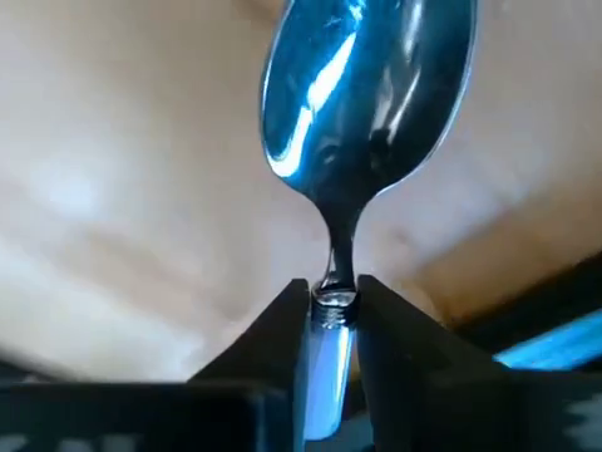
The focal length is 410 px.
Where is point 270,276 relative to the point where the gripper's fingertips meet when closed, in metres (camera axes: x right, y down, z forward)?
(-0.018, 0.000, 0.032)

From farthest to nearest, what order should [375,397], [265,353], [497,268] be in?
[497,268], [375,397], [265,353]

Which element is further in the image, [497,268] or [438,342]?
[497,268]

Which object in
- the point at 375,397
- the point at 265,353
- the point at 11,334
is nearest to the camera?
the point at 265,353

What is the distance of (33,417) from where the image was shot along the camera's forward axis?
0.036 m

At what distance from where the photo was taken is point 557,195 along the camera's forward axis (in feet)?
0.384

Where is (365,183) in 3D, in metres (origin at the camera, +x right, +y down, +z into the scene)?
(0.015, -0.010, 0.093)

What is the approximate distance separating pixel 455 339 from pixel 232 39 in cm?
7.6

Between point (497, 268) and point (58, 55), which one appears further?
point (497, 268)

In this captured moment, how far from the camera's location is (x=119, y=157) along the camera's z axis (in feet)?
0.361

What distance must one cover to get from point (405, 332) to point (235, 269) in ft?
0.261

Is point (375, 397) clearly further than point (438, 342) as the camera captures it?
Yes

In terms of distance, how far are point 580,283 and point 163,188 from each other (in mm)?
135

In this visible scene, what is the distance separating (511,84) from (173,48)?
0.079m

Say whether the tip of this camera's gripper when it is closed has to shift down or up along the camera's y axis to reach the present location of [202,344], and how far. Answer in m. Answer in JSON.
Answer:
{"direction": "down", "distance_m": 0.032}

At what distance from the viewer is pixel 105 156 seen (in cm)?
11.0

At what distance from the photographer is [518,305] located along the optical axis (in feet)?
0.477

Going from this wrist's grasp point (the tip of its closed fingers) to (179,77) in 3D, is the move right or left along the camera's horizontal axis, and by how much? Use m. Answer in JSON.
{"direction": "left", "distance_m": 0.036}

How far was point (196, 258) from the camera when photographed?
0.136 metres

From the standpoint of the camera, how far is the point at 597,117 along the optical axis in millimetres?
101

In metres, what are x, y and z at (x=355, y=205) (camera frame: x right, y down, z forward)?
(0.013, -0.005, 0.095)

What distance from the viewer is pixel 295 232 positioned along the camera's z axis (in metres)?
0.128

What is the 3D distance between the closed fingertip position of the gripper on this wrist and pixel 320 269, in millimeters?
30

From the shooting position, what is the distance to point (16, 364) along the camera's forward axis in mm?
184

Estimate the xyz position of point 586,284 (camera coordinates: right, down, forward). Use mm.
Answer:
(92, 19, 133)

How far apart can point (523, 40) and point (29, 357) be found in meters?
0.217

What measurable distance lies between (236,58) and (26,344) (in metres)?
0.159
